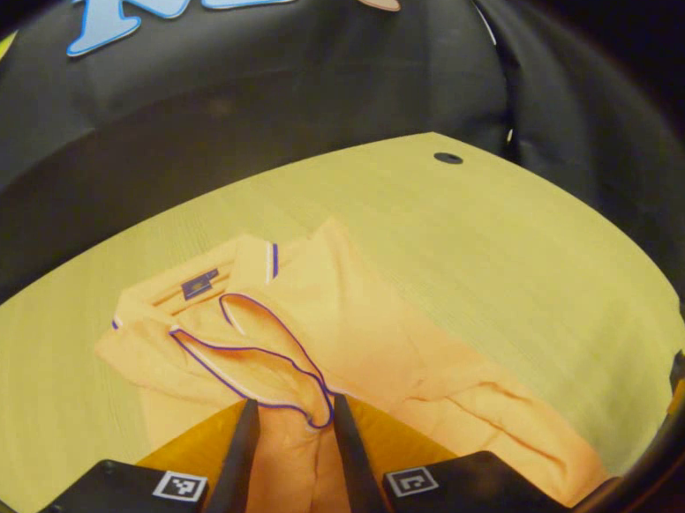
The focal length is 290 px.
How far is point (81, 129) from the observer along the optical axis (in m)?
0.21

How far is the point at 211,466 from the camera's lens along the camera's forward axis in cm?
6.0

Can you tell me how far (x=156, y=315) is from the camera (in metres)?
0.21

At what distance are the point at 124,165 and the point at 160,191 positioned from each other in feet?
0.26

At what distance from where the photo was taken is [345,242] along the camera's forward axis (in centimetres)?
27.0

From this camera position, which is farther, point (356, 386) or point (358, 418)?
point (356, 386)

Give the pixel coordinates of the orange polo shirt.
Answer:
[380, 346]

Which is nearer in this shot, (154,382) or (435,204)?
(154,382)

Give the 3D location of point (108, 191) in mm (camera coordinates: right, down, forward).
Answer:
(-328, -120, 295)

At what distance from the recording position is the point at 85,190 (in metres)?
0.27

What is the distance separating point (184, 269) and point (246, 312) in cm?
11.0

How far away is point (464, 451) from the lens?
0.399ft

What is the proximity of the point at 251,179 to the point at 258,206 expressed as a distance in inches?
4.29

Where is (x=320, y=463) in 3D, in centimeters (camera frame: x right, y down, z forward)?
(-0.6, 13.2, 11.9)

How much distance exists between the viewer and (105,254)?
303 millimetres

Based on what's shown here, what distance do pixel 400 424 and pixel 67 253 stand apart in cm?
51.2

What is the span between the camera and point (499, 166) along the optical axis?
1.463 feet

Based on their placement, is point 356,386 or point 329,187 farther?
point 329,187
